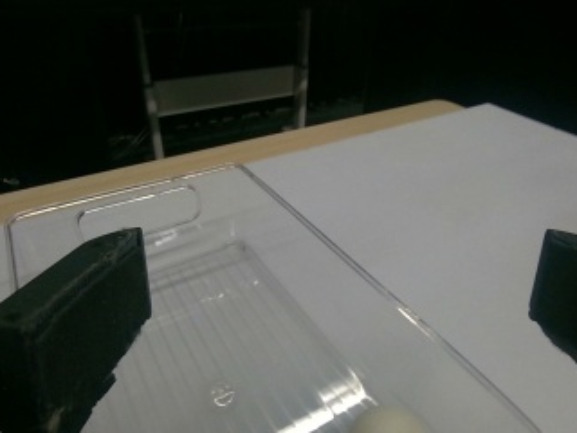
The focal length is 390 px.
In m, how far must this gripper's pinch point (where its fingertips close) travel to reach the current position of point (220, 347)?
0.18

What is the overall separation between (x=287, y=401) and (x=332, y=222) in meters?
0.19

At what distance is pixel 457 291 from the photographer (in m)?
0.32

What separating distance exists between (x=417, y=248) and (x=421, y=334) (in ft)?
0.33

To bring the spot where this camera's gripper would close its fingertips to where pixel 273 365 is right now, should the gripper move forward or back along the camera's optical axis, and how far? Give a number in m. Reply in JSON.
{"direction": "forward", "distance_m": 0.142}

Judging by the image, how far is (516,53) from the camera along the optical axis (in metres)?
0.89

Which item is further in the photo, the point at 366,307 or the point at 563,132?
the point at 563,132

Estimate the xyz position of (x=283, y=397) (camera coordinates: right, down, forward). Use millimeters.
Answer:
(-3, 110, 237)

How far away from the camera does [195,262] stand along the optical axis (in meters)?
0.33

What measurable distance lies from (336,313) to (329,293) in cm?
2.1

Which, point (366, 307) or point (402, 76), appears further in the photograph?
point (402, 76)

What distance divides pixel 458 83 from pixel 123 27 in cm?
119.5

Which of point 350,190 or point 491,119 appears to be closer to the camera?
point 350,190

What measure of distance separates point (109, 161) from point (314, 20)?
1.34 meters

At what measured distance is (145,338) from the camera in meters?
0.27

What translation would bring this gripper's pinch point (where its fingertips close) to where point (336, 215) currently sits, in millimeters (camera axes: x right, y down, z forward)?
(34, -8, 283)

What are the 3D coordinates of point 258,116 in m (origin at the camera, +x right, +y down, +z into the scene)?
(-0.181, -0.617, 2.425)

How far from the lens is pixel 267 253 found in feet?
1.14

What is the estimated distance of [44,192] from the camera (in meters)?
0.45

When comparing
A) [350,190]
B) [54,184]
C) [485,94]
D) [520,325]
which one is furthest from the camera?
[485,94]

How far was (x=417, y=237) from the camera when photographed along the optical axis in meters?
0.37

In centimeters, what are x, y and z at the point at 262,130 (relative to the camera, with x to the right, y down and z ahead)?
(-14.7, -49.0, 225.2)

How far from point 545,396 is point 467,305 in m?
0.08

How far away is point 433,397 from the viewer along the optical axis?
0.24 metres

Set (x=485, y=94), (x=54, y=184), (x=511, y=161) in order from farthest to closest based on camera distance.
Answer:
(x=485, y=94), (x=511, y=161), (x=54, y=184)

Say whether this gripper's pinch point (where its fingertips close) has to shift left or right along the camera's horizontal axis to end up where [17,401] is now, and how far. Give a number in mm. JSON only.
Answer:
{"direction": "left", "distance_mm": 53}

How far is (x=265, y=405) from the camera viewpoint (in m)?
0.23
